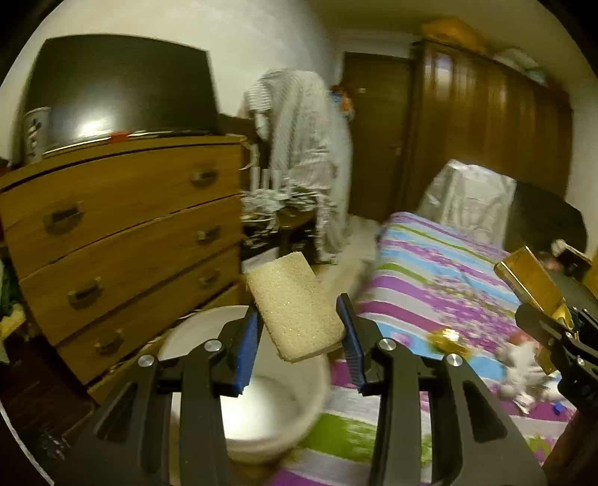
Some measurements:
Q: Assess: is the coarse tan sponge at (304, 326) narrow enough for a finger spread of 14 millimetres?
A: No.
Q: To reach where the coarse tan sponge at (304, 326) sits, must the wooden dresser at (123, 237) move closer to the camera or farther from the camera?
A: Closer.
Q: Image-space vertical direction of the wooden dresser at (123, 237) relative to the white bucket at (281, 404): up or down?
A: Up.
Q: In the photo, is the wooden dresser at (123, 237) right or left of the white bucket at (281, 404)?
A: Left.
Q: Looking at the picture, is the coarse tan sponge at (304, 326) down or up from the white bucket at (281, 404)? Just say which.
A: Up.
Q: The coarse tan sponge at (304, 326) is fixed in place. Closer to the camera or farther from it: which way does the white bucket at (281, 404) have to go to reach it?
A: Closer.
Q: With the coarse tan sponge at (304, 326) as reference, answer right or left: where is the wooden dresser at (123, 237) in the image?
A: Left.
